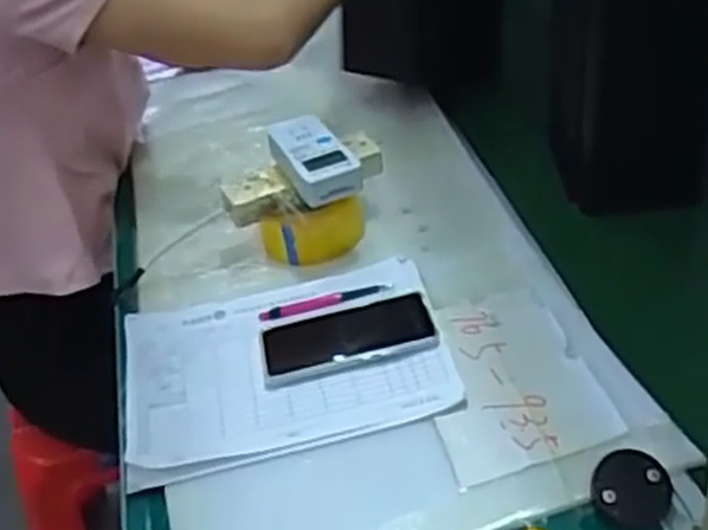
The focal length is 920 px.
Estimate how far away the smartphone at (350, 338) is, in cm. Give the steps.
Opposite edges: (262, 359), (432, 317)
True span parallel to the image plane ≈ 16.5 cm
Span in pixels = sqrt((432 - 262)^2 + (359 - 317)^2) = 175 px
Distance = focal length * true span / span in pixels = 920 * 16.5 / 175 = 86.7 cm
